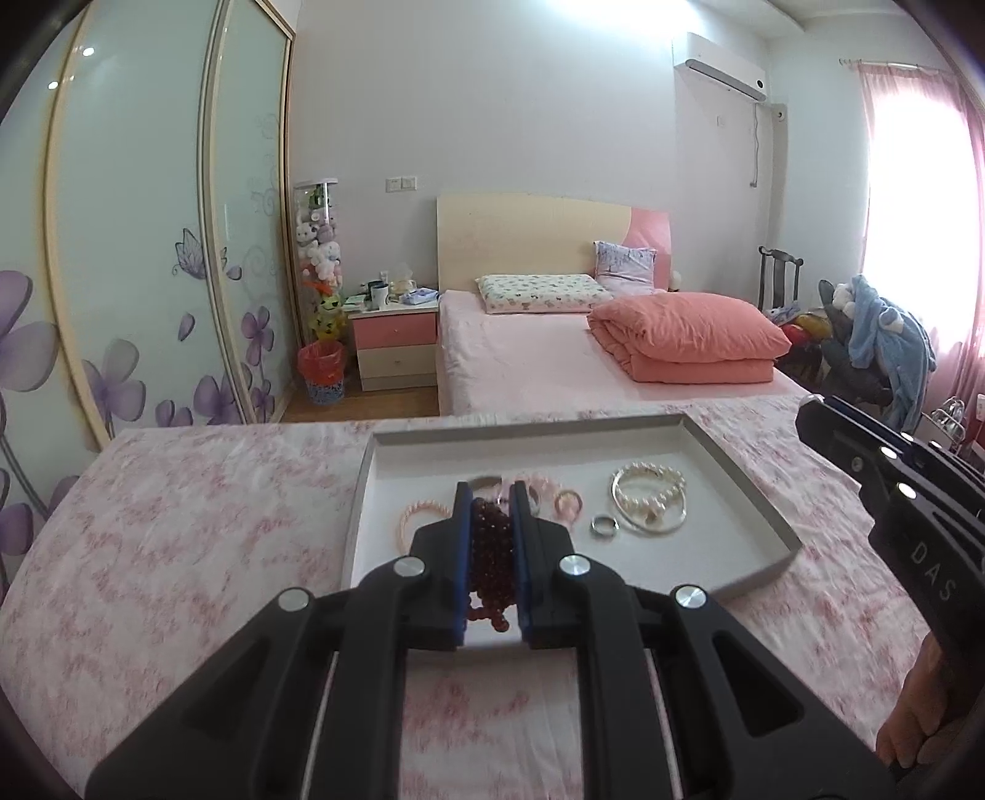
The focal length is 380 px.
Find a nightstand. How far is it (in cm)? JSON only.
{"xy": [394, 337], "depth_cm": 189.5}
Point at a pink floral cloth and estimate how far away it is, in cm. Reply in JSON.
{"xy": [183, 528], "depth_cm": 24.4}
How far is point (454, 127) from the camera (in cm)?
171.9
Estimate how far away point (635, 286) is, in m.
2.018
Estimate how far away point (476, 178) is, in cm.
189.0
